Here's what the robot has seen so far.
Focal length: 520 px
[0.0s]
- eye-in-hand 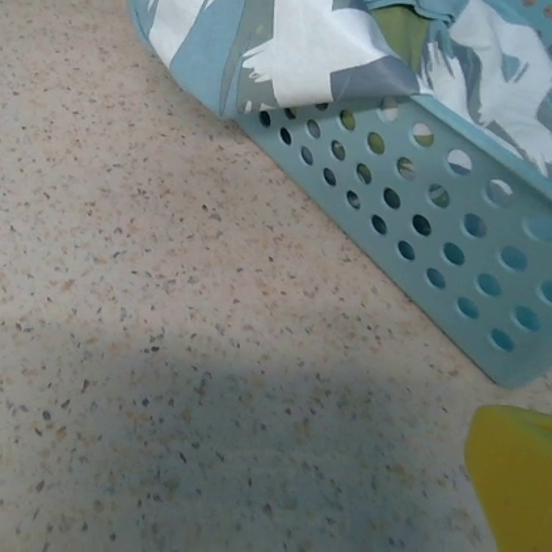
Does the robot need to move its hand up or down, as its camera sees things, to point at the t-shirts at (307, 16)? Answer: Up
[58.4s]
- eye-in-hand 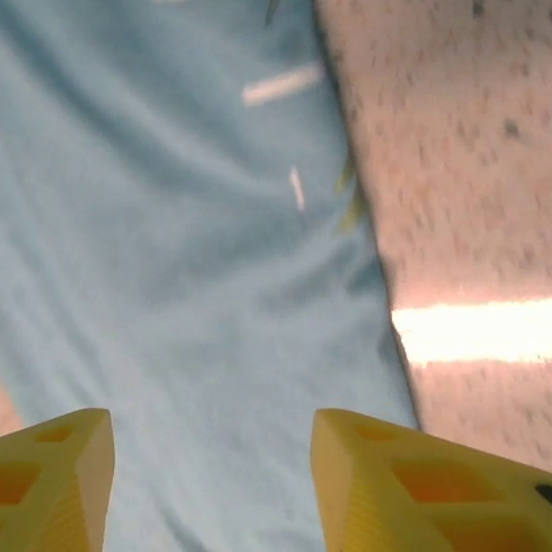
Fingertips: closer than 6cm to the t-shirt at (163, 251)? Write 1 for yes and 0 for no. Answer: 0
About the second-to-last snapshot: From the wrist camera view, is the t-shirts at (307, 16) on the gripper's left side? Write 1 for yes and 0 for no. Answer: 0
